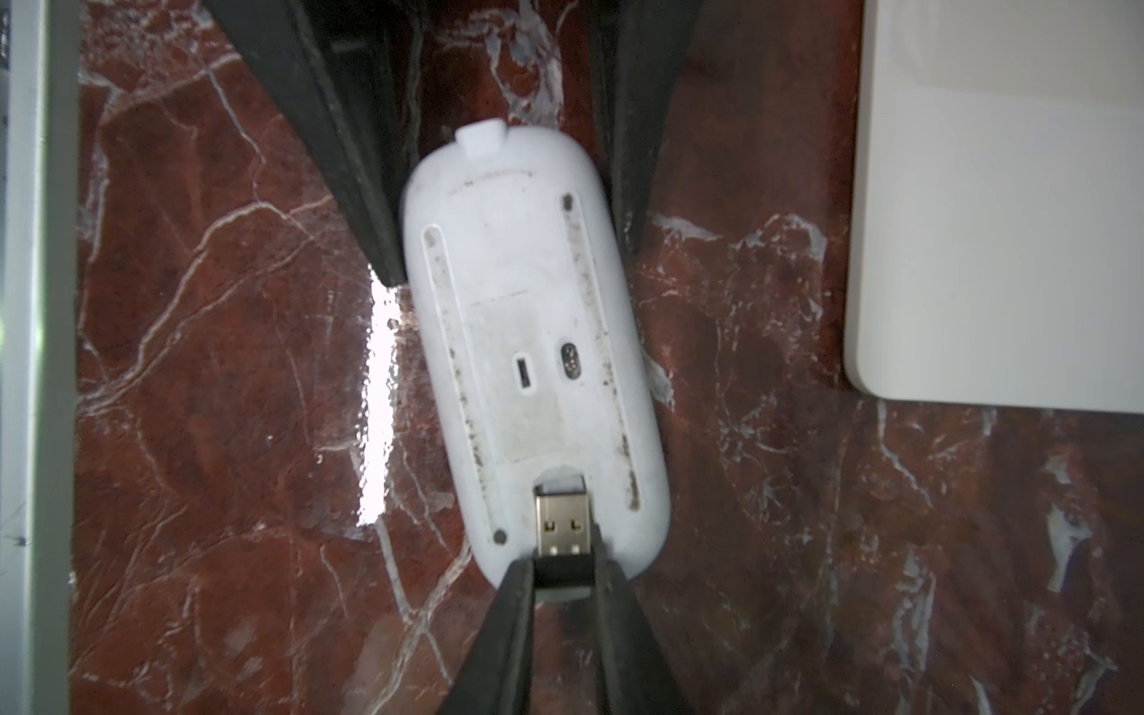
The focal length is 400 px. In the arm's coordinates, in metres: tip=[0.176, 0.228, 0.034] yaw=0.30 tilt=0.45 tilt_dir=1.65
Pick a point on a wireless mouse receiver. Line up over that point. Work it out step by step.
Wireless mouse receiver: pixel (562, 527)
Going straight down, the gripper lands at: (565, 580)
Gap right in the picture: about -0.001 m
Gap up in the picture: about 0.013 m
Picture right, in the arm's axes = (cos(yaw), sin(yaw)) = (cos(0.30), sin(0.30)) = (0.955, 0.296)
Picture up, in the arm's axes = (-sin(yaw), cos(yaw)) = (-0.296, 0.955)
Move = gap right * picture right + gap up * picture up = -0.001 * (0.955, 0.296) + 0.013 * (-0.296, 0.955) = (-0.005, 0.012) m
Goal = tip + move = (0.176, 0.228) + (-0.005, 0.012) = (0.171, 0.240) m
Length of the move = sqrt((-0.005)^2 + 0.012^2) = 0.013 m
Already lined up (within 0.02 m)? 0.013 < 0.02, so yes
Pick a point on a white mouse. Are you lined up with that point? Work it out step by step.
White mouse: pixel (527, 297)
Going straight down, the gripper lands at: (565, 580)
Gap right in the picture: about -0.009 m
Gap up in the picture: about 0.062 m
Picture right, in the arm's axes = (cos(yaw), sin(yaw)) = (cos(0.30), sin(0.30)) = (0.955, 0.296)
Picture up, in the arm's axes = (-sin(yaw), cos(yaw)) = (-0.296, 0.955)
Move = gap right * picture right + gap up * picture up = -0.009 * (0.955, 0.296) + 0.062 * (-0.296, 0.955) = (-0.027, 0.057) m
Goal = tip + move = (0.176, 0.228) + (-0.027, 0.057) = (0.149, 0.285) m
Length of the move = sqrt((-0.027)^2 + 0.057^2) = 0.063 m
Lined up (within 0.02 m)? 0.063 >= 0.02, so no
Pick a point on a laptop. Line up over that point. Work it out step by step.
Laptop: pixel (1002, 247)
Going straight down, the gripper lands at: (565, 580)
Gap right in the picture: about 0.130 m
Gap up in the picture: about 0.079 m
Picture right, in the arm's axes = (cos(yaw), sin(yaw)) = (cos(0.30), sin(0.30)) = (0.955, 0.296)
Picture up, in the arm's axes = (-sin(yaw), cos(yaw)) = (-0.296, 0.955)
Move = gap right * picture right + gap up * picture up = 0.130 * (0.955, 0.296) + 0.079 * (-0.296, 0.955) = (0.101, 0.114) m
Goal = tip + move = (0.176, 0.228) + (0.101, 0.114) = (0.277, 0.342) m
Length of the move = sqrt(0.101^2 + 0.114^2) = 0.152 m
Already lined up (within 0.02 m)? 0.152 >= 0.02, so no
